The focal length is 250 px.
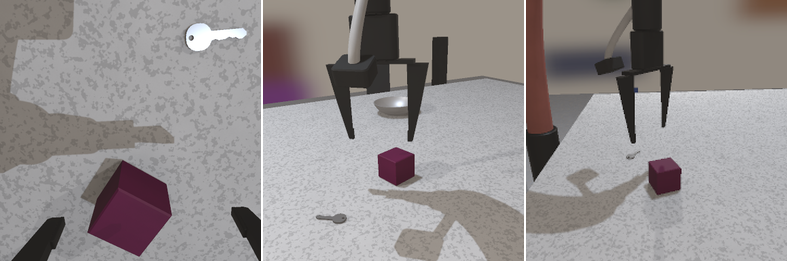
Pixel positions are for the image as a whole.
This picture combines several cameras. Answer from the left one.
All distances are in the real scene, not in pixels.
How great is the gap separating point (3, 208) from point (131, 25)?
0.680ft

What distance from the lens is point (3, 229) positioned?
0.259 m

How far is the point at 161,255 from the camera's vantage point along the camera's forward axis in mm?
264

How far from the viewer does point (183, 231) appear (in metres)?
0.253

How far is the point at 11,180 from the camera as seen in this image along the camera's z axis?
0.240 metres

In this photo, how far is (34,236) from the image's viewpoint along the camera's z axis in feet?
0.406

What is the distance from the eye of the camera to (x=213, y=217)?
245 mm

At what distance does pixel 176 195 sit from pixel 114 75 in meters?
0.126

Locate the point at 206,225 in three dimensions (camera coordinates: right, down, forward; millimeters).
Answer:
(78, 96, 249)

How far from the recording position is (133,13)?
0.615ft

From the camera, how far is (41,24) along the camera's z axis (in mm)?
194

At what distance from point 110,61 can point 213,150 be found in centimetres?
11.9

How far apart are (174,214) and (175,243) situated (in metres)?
0.037

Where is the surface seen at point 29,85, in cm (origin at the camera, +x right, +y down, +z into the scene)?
(-8.1, -3.6, 20.9)
